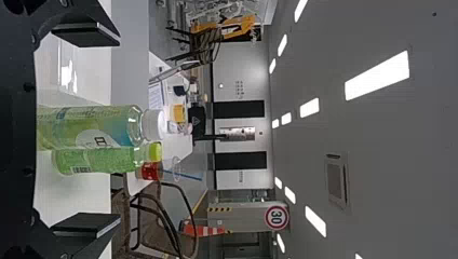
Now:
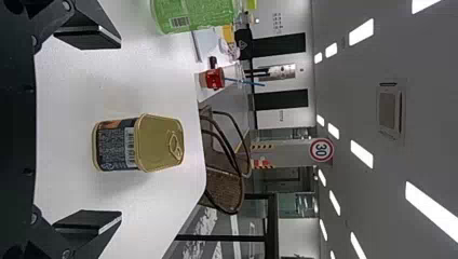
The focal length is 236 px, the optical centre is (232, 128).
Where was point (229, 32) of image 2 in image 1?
[180, 113]
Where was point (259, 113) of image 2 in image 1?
[219, 173]
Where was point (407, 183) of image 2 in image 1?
[356, 255]
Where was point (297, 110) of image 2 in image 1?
[256, 171]
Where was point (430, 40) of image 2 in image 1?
[361, 123]
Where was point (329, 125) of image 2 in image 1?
[286, 189]
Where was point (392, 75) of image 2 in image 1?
[336, 148]
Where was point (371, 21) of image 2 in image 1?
[316, 99]
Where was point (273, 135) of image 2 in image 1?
[233, 196]
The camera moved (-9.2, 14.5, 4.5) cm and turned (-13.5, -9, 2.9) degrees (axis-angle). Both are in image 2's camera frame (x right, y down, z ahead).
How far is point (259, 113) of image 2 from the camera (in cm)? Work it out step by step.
In image 1: (219, 173)
Lens distortion: small
Corrected for the turn = (219, 173) rotated by (13.5, 9, -2.9) degrees = (257, 116)
Shift in y = 116 - 113 = 3 px, too small to triangulate
Estimated depth ~ 987.5 cm
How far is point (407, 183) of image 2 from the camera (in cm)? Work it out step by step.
In image 1: (356, 255)
Lens distortion: small
Corrected for the turn = (356, 255) rotated by (13.5, 9, -2.9) degrees = (398, 192)
Shift in x = 398 - 407 = -9 px, too small to triangulate
Estimated depth ~ 320.1 cm
